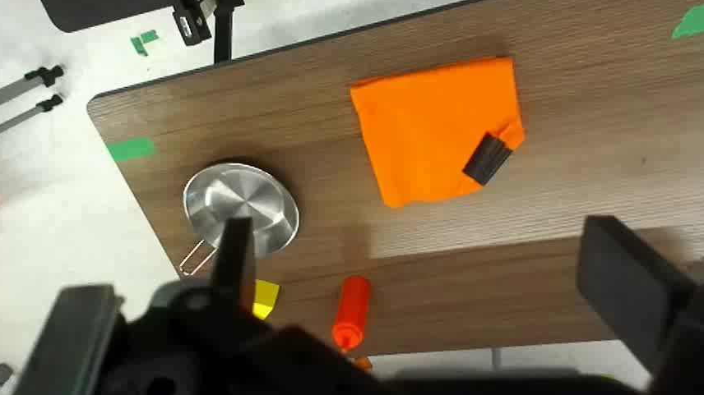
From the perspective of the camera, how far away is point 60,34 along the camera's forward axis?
1528 millimetres

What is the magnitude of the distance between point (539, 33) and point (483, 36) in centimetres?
4.9

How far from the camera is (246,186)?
2.324 feet

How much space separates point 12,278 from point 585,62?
86.37 inches

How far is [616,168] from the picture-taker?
630 millimetres

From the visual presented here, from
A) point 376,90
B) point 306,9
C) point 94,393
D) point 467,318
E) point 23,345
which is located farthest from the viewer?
point 23,345

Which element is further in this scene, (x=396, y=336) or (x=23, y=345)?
(x=23, y=345)

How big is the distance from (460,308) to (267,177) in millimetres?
299

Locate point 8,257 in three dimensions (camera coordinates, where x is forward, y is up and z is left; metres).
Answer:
(2.082, -0.214, 1.219)

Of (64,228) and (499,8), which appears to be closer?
(499,8)

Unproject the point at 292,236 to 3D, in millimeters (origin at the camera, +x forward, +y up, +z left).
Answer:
(726, -46, 72)

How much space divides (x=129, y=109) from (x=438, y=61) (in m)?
0.353

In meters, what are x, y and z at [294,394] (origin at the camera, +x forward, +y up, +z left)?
(0.084, -0.027, 0.008)

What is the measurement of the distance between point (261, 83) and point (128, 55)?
105.7 centimetres

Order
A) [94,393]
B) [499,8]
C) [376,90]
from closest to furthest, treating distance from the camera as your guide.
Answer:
[94,393], [499,8], [376,90]

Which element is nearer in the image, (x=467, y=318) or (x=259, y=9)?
(x=467, y=318)

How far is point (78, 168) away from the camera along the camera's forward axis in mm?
1792

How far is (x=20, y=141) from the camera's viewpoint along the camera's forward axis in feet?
5.788

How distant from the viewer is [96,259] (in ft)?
6.618

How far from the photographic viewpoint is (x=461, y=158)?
2.081 feet

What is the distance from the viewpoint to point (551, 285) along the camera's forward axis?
73.4cm

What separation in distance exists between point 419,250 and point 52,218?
1605mm

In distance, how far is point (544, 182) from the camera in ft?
2.141
